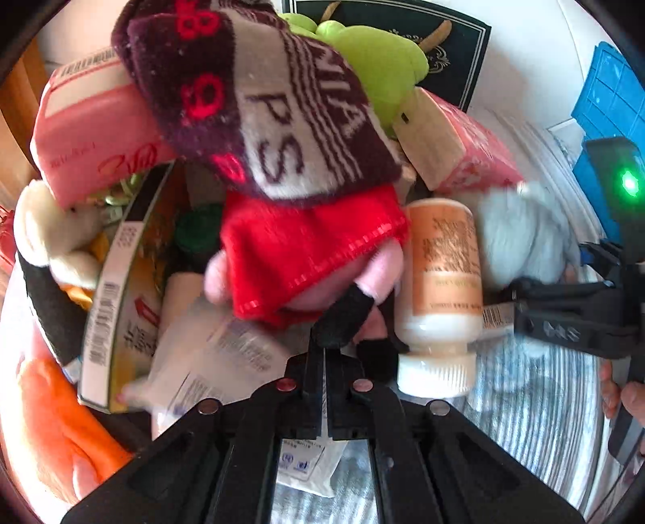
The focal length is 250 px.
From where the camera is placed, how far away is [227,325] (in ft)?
0.355

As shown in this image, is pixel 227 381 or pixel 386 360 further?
pixel 386 360

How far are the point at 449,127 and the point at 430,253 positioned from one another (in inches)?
3.92

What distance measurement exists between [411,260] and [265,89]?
0.097 m

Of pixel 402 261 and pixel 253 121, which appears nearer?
pixel 253 121

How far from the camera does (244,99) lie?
0.062 metres

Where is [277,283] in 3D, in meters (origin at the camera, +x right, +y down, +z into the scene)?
(-0.016, 0.004, 0.089)

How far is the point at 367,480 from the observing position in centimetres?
10.9

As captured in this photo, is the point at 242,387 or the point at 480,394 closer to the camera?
the point at 242,387

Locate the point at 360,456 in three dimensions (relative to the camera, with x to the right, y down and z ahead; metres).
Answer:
(0.023, 0.109, 0.117)

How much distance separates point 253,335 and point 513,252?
0.154 metres

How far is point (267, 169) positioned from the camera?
7.6 centimetres

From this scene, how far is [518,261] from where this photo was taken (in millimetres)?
117

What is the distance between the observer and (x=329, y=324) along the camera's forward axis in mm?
98

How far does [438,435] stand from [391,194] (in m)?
0.088

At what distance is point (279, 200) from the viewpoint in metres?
0.085

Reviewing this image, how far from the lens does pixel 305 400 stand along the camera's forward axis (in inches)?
2.90
